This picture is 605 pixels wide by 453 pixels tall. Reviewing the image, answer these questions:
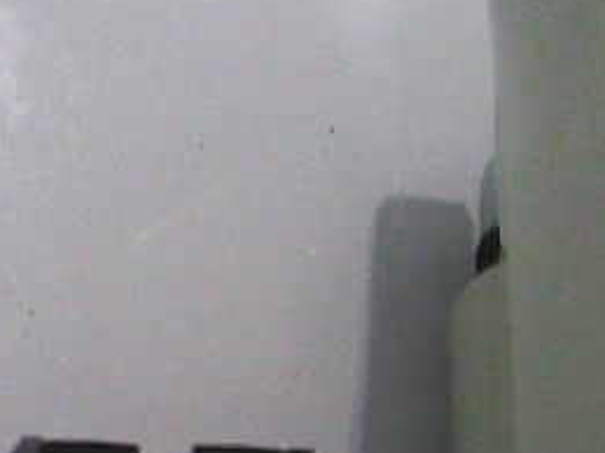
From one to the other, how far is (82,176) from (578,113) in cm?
15.3

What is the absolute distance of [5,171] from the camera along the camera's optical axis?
32.5cm

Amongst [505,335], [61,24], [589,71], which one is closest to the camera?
[589,71]

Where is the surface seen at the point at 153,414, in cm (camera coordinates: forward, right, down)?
(31.8, -4.2, 5.3)

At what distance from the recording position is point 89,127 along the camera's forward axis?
13.40 inches

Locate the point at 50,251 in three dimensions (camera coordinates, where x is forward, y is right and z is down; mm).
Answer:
(322, -72, 7)

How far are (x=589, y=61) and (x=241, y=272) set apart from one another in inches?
5.48

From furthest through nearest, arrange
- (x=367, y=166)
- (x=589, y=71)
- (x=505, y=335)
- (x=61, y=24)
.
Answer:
1. (x=367, y=166)
2. (x=61, y=24)
3. (x=505, y=335)
4. (x=589, y=71)

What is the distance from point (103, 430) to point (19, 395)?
0.083 ft

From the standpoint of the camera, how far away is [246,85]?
36.6 centimetres

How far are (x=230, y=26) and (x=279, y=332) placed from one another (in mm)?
102

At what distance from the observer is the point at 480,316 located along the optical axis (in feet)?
1.08

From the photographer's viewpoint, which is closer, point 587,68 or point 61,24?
point 587,68

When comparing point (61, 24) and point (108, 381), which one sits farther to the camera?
point (61, 24)

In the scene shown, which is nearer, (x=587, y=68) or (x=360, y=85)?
(x=587, y=68)

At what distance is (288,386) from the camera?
1.103 feet

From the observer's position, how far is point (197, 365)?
12.92 inches

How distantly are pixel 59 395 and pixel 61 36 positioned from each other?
11.2cm

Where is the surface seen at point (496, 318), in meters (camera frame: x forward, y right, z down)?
(0.318, 0.052, 0.025)

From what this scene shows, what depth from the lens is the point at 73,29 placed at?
350 mm

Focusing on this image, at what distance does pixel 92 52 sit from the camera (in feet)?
1.15

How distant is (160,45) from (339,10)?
66 millimetres

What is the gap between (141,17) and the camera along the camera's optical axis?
36.0 cm
